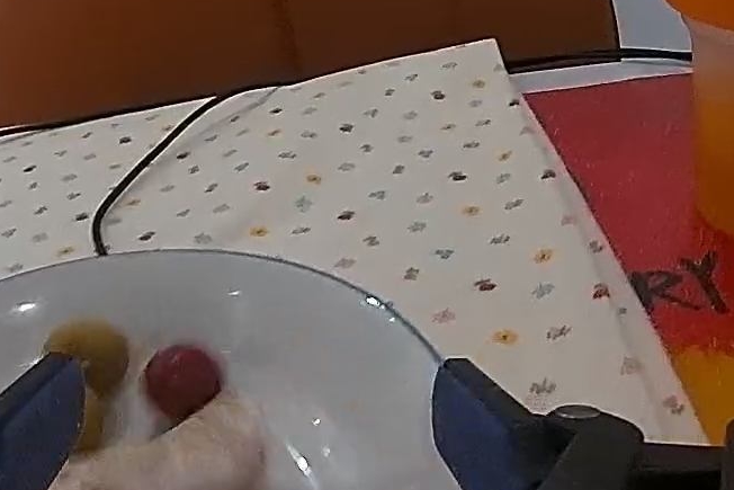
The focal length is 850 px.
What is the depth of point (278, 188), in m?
0.38
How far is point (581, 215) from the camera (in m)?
0.31
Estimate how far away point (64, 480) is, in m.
0.21
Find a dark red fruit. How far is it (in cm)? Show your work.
Pixel: (184, 379)
Endpoints: (151, 401), (210, 356)
Span in the image = sqrt((210 - 151)**2 + (401 - 356)**2) = 74 px
True span ~ 2.3 cm
Depth = focal length * true span / span in the image = 850 * 2.3 / 74 = 26.4 cm
